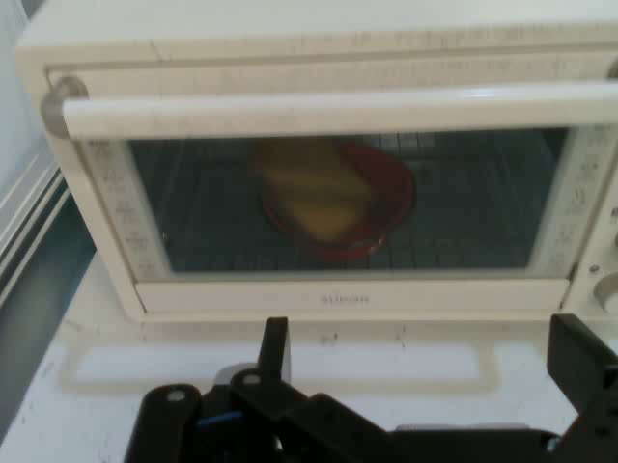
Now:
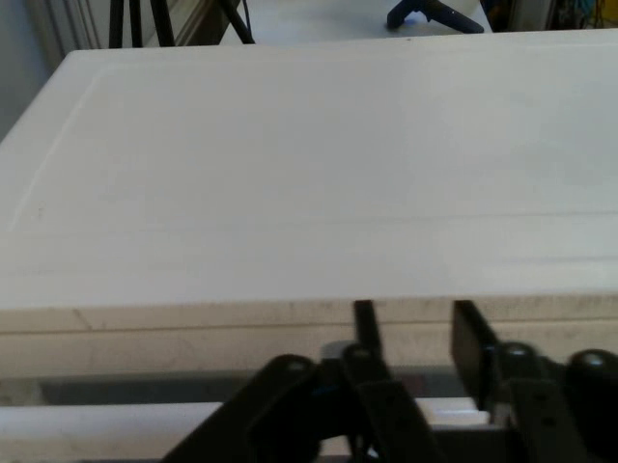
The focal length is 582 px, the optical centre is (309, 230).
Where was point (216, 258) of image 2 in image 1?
[247, 17]
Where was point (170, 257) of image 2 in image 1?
[213, 17]
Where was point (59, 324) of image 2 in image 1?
[137, 56]
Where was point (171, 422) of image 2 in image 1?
[218, 105]
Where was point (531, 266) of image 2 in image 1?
[476, 15]
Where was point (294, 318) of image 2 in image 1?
[303, 52]
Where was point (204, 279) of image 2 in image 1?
[238, 27]
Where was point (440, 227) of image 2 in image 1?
out of view
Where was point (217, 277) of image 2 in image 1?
[248, 26]
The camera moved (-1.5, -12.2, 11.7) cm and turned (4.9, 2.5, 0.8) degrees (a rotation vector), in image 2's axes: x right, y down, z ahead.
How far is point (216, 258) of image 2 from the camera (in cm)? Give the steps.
Match in image 1: (247, 17)
Lens distortion: small
Without the rotation = (247, 17) rotated by (-4.9, -2.5, -0.8) degrees = (221, 72)
Parallax in y = 72 - 258 = -186 px
Pixels from centre = 72 - 230 = -158 px
Depth = (focal length * move down - pixels from centre * move ahead) / parallax = (582 * (-12.2) - (-158) * 11.7) / (-186) = (-7100.4 - (-1848.6)) / (-186) = -5251.8 / (-186) = 28.2 cm
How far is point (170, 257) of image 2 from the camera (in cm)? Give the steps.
Match in image 1: (213, 17)
Lens distortion: small
Without the rotation = (213, 17) rotated by (-4.9, -2.5, -0.8) degrees = (187, 72)
Parallax in y = 72 - 257 = -185 px
Pixels from centre = 72 - 230 = -158 px
Depth = (focal length * move down - pixels from centre * move ahead) / parallax = (582 * (-12.2) - (-158) * 11.7) / (-185) = (-7100.4 - (-1848.6)) / (-185) = -5251.8 / (-185) = 28.4 cm
